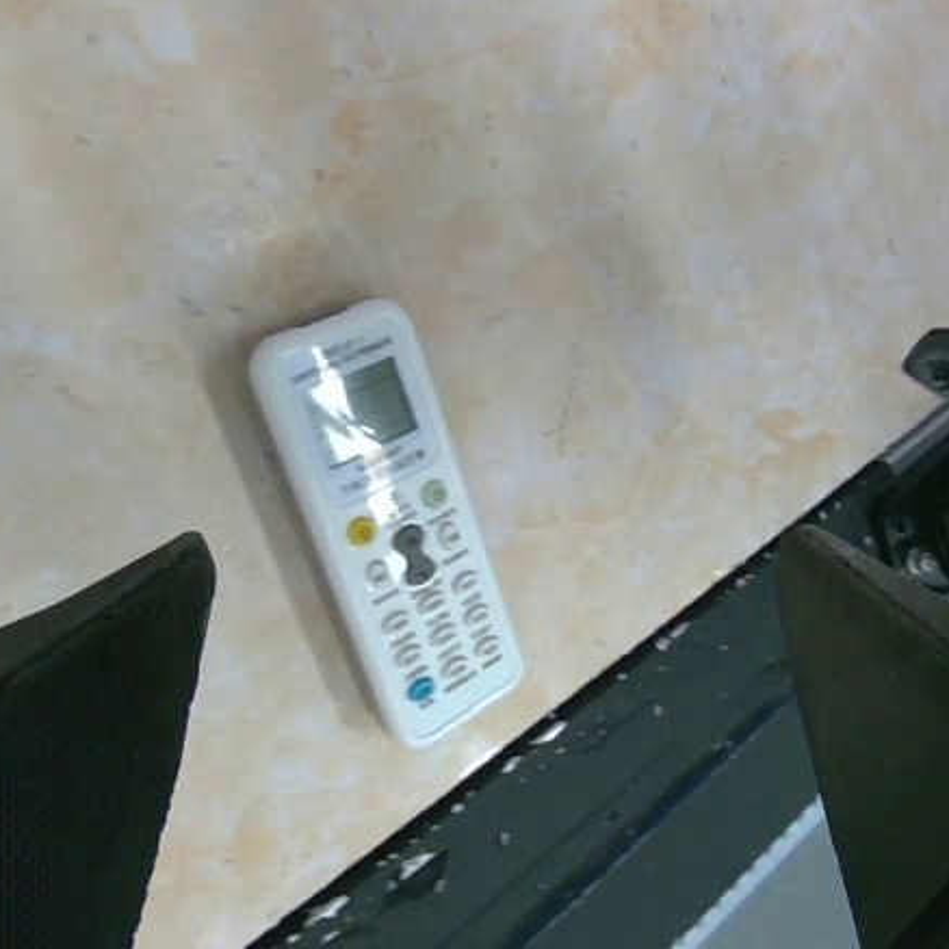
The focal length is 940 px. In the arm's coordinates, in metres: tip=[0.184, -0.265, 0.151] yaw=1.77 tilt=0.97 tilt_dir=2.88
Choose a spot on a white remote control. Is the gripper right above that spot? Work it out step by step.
White remote control: at (341, 380)
Spot straight below the gripper: (234, 484)
Error right in the image ~ 0.023 m
Error up in the image ~ 0.029 m
Image right, in the arm's axes = (cos(yaw), sin(yaw)) = (cos(1.77), sin(1.77)) = (-0.198, 0.980)
Image up, in the arm's axes = (-sin(yaw), cos(yaw)) = (-0.980, -0.198)
Move = error right * image right + error up * image up = 0.023 * (-0.198, 0.980) + 0.029 * (-0.980, -0.198) = (-0.033, 0.017) m
Target = tip + move = (0.184, -0.265) + (-0.033, 0.017) = (0.151, -0.248) m
Distance to move = sqrt((-0.033)**2 + 0.017**2) = 0.037 m
Lined up (within 0.02 m)? 0.037 >= 0.02, so no
